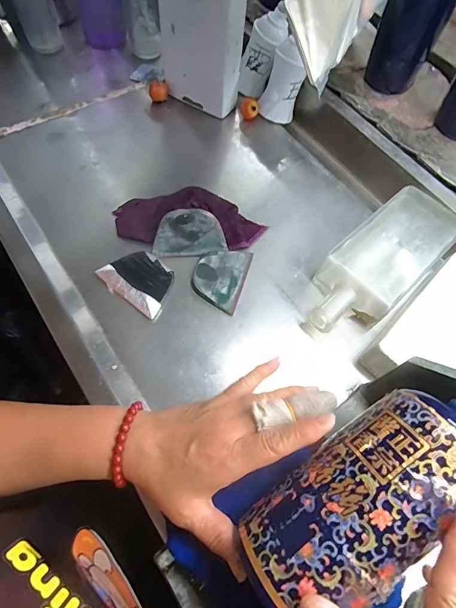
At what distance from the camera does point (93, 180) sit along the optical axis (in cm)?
47.9

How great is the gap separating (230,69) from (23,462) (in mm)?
516

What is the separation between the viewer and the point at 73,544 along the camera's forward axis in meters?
0.281

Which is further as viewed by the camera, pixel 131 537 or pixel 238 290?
pixel 238 290

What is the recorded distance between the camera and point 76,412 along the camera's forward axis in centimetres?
29.6

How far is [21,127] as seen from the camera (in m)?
0.513

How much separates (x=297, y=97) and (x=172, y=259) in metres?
0.312

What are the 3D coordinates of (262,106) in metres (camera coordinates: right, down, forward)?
(0.052, -0.300, 0.544)

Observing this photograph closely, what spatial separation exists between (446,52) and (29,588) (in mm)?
876

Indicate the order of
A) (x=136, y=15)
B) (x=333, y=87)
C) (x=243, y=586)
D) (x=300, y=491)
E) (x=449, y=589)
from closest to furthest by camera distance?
(x=449, y=589) < (x=300, y=491) < (x=243, y=586) < (x=333, y=87) < (x=136, y=15)

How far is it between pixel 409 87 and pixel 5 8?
2.187ft

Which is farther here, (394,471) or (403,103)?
(403,103)

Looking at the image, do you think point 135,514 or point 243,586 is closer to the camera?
point 243,586

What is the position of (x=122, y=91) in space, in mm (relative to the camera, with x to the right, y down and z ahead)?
(-164, -330, 558)

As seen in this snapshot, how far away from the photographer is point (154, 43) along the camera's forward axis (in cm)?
59.5

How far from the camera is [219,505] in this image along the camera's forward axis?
261 millimetres

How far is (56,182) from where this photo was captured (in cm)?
47.7

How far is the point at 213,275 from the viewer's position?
409mm

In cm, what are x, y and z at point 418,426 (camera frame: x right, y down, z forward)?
(11.8, 7.6, 22.2)

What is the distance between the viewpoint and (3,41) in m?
0.570

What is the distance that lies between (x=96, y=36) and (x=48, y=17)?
0.073m

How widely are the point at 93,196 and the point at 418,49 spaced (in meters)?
0.496

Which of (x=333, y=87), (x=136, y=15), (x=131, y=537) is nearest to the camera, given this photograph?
(x=131, y=537)
